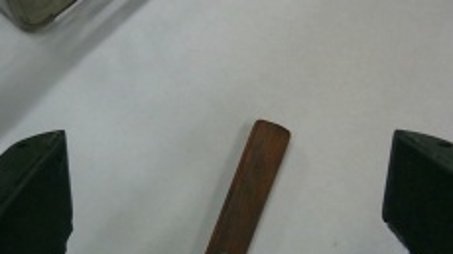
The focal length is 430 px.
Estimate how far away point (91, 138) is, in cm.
18.1
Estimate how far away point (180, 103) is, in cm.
19.1
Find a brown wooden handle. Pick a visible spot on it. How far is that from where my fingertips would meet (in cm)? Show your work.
Where the fingertips would meet: at (231, 153), depth ≈ 11.4 cm
Brown wooden handle: at (233, 231), depth ≈ 16.2 cm
Ahead = object depth - fingertip depth = 16.2 - 11.4 = 4.8 cm
Right of the fingertips ≈ 0.5 cm
Down from the fingertips ≈ 3.3 cm
Straight-line distance = sqrt(ahead^2 + right^2 + down^2) = sqrt(4.8^2 + 0.5^2 + 3.3^2) = 5.8 cm
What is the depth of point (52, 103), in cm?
18.6
